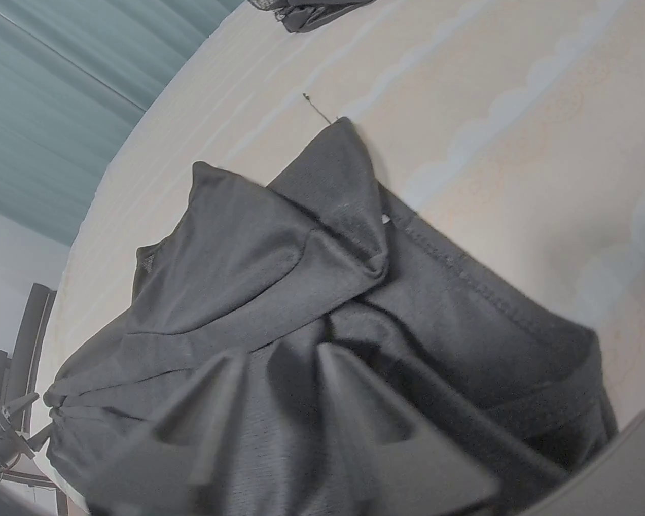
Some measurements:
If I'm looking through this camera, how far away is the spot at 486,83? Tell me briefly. 10.6 centimetres.
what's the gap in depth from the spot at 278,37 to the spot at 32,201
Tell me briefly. Approximately 103.4 centimetres.
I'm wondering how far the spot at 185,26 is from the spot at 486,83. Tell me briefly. Roughly 161.2 centimetres in a straight line.
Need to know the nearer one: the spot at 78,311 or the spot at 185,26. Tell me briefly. The spot at 78,311, by the look of it.
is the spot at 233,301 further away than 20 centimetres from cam no
